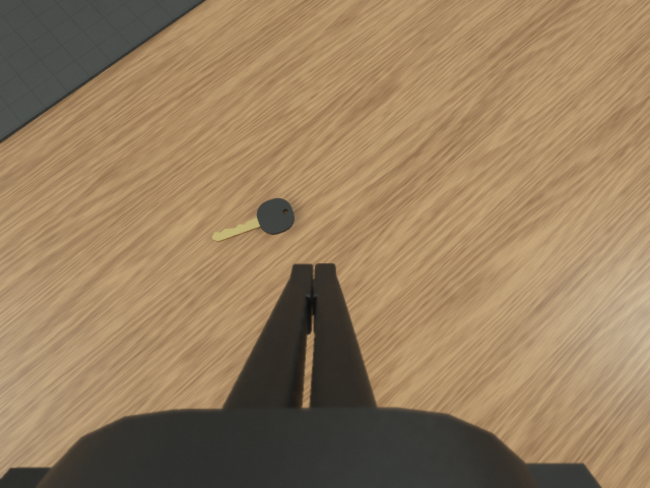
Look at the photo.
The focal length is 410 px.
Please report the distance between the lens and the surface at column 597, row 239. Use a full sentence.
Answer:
The estimated depth of the surface at column 597, row 239 from the camera is 275 millimeters.
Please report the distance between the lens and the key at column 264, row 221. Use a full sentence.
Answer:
The estimated depth of the key at column 264, row 221 from the camera is 283 millimeters.
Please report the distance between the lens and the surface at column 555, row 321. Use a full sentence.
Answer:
The estimated depth of the surface at column 555, row 321 from the camera is 260 millimeters.
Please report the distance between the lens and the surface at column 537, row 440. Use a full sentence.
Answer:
The estimated depth of the surface at column 537, row 440 from the camera is 240 millimeters.
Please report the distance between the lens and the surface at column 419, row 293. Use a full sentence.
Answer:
The estimated depth of the surface at column 419, row 293 from the camera is 268 millimeters.
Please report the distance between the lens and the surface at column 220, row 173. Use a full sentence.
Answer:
The estimated depth of the surface at column 220, row 173 from the camera is 298 millimeters.
